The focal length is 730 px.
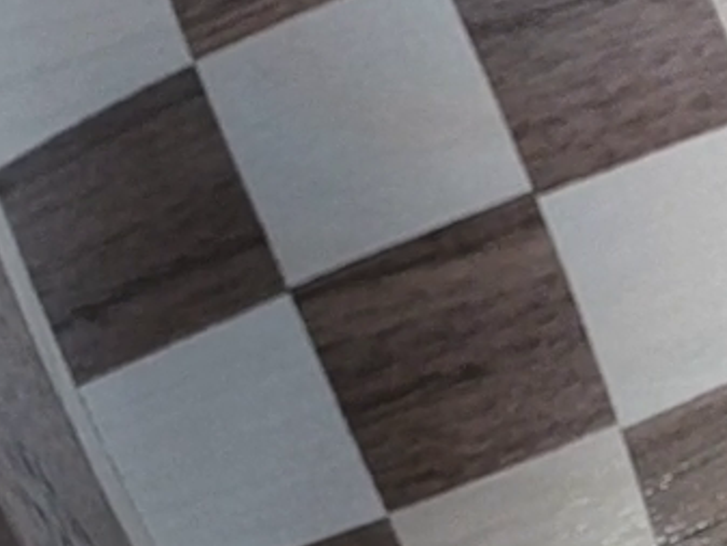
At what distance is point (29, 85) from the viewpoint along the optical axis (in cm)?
8.5

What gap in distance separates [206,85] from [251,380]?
36mm

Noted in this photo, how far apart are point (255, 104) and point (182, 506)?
0.050 meters

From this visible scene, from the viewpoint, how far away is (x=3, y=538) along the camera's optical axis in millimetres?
118

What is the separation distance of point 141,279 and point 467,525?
50 mm

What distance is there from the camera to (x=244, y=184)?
0.084 metres

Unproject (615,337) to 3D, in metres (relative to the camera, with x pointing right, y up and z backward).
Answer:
(0.030, -0.007, -0.082)

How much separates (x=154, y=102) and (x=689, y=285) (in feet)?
0.223

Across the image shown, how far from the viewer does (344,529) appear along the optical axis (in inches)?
3.40

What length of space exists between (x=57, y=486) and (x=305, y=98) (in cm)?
5.9

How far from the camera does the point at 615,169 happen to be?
0.081m

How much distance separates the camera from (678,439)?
0.083 metres

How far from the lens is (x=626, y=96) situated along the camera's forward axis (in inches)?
3.16

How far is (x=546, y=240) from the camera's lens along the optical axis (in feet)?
0.270

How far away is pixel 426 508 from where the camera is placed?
0.086 m

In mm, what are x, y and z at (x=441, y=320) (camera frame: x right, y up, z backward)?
(9, -5, -84)

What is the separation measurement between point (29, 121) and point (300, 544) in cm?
6.4

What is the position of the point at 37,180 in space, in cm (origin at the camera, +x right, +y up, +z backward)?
(-4.1, 1.2, -8.6)
